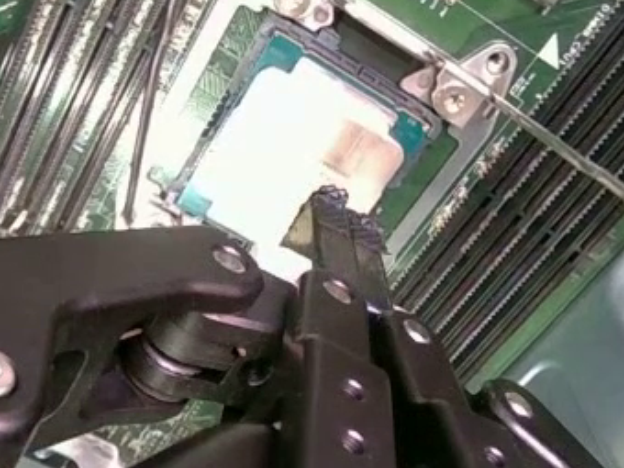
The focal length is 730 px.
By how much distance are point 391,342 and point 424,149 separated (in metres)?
0.085

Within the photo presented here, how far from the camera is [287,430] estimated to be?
82mm

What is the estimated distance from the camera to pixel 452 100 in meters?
0.184

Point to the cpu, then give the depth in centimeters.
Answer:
(276, 155), 18.6 centimeters

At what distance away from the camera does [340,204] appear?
164 mm

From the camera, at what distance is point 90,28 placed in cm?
17.7

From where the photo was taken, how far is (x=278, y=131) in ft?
0.602

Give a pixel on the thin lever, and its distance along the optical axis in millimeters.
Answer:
(569, 158), 173 millimeters

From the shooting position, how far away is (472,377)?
0.223 meters

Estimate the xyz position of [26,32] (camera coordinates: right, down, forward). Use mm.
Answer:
(-69, -48, 176)

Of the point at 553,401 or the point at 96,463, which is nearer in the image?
the point at 553,401

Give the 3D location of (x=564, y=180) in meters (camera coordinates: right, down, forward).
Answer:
(0.065, -0.014, 0.195)

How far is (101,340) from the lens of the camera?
3.73 inches

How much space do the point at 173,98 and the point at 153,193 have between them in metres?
0.026

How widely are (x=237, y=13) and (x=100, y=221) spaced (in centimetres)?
6.8

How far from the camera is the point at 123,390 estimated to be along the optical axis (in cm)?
10.5

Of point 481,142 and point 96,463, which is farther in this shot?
point 96,463

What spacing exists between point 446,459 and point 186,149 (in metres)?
0.122

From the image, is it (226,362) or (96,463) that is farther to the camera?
(96,463)
